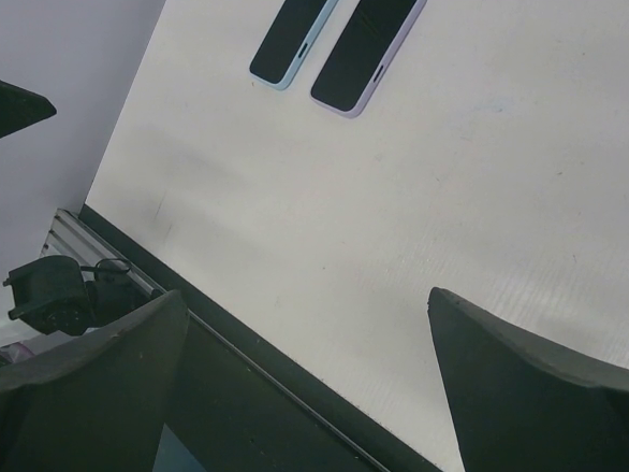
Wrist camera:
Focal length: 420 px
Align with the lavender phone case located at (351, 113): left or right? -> right
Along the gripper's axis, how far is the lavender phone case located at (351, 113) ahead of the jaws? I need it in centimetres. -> ~31.1 cm
